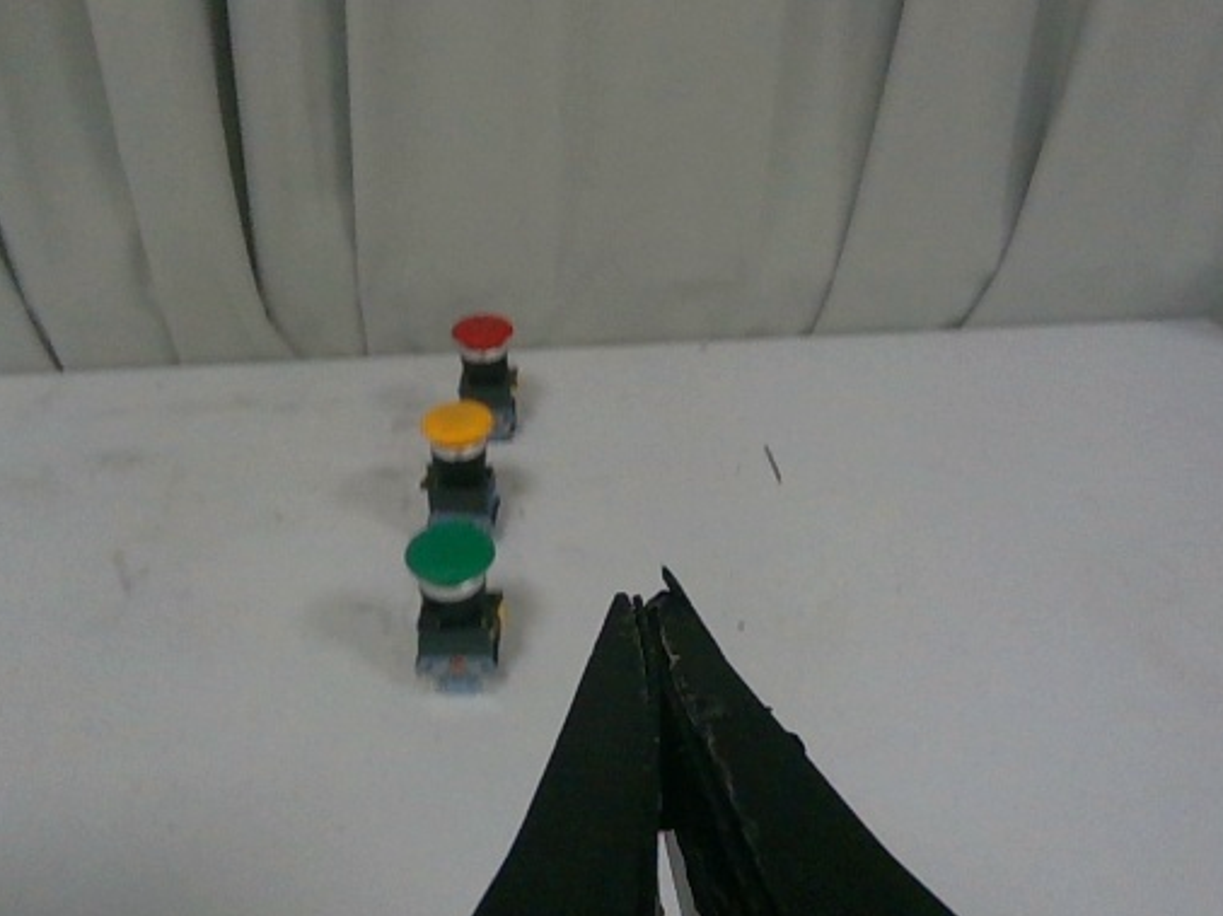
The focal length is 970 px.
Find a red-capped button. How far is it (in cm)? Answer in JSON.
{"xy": [482, 334], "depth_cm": 58.2}
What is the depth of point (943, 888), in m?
0.35
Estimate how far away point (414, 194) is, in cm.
63.0
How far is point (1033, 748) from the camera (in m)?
0.40
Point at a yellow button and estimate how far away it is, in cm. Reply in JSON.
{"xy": [455, 426], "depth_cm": 49.5}
